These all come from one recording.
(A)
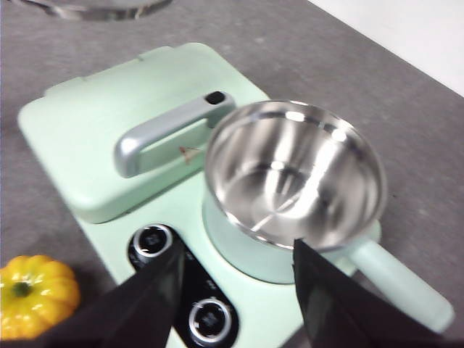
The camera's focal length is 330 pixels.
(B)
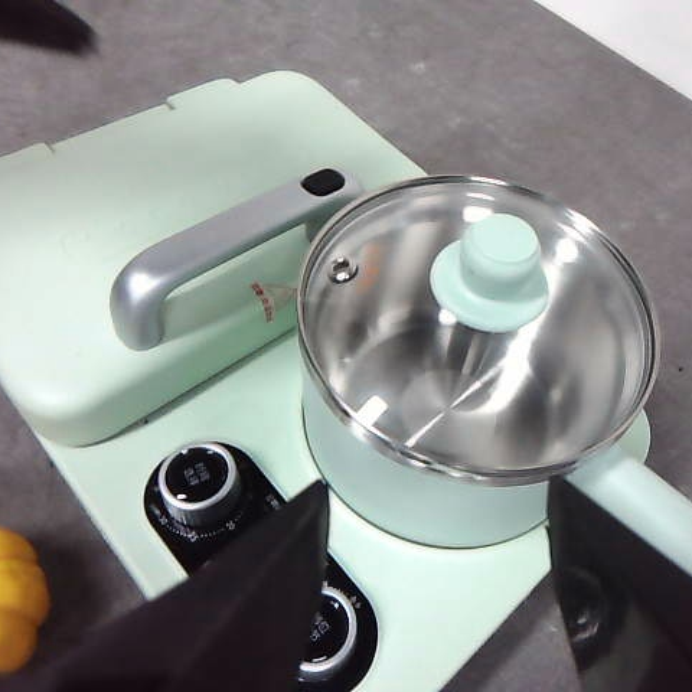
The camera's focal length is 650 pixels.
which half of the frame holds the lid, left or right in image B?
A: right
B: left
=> A
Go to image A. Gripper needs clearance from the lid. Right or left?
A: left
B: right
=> B
